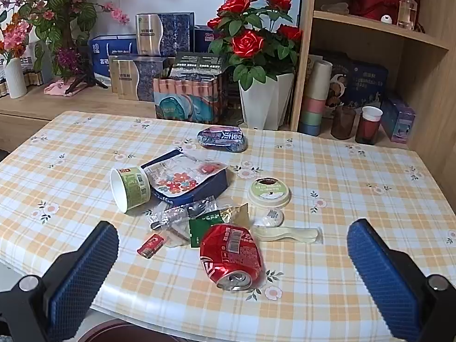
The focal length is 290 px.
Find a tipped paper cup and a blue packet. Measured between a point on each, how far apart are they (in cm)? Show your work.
Tipped paper cup: at (128, 187), depth ≈ 48.0 cm
Blue packet: at (223, 138), depth ≈ 73.2 cm
Gap across the image ≈ 18.4 cm
Depth gap = 73.2 − 48.0 = 25.2 cm
Total distance = √(gap across the image² + depth gap²) = √(18.4² + 25.2²) = 31.2 cm
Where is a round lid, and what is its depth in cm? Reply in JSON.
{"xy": [269, 192], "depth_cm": 56.7}
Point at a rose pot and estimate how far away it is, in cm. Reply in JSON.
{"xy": [265, 102], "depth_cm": 81.5}
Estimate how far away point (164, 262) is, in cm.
42.8
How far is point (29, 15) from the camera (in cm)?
82.5
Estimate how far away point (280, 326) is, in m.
0.34
